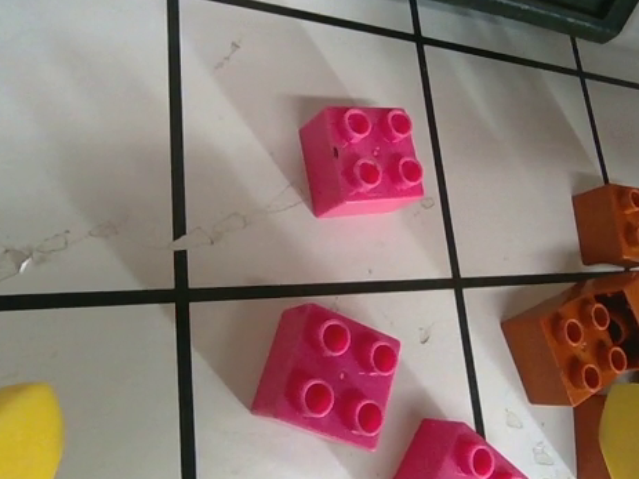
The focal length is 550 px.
1. From the camera's perspective, if the gripper moves sideways to knock the orange brick at (x=620, y=225) aside, is the gripper side closest to the orange brick at (x=620, y=225) its left or right?
[A] right
[B] left
[A] right
2. If the image were mirrored left-to-right, which side would the magenta pink lego at (x=329, y=373) be on relative to the orange brick at (x=620, y=225), right or left?
[A] right
[B] left
[A] right
3. First claim: the orange brick at (x=620, y=225) is nearer the camera than the magenta pink lego at (x=329, y=373). Second claim: the magenta pink lego at (x=329, y=373) is nearer the camera than the orange brick at (x=620, y=225). Which is true, the first claim or the second claim?
[A] the second claim
[B] the first claim
[A] the second claim
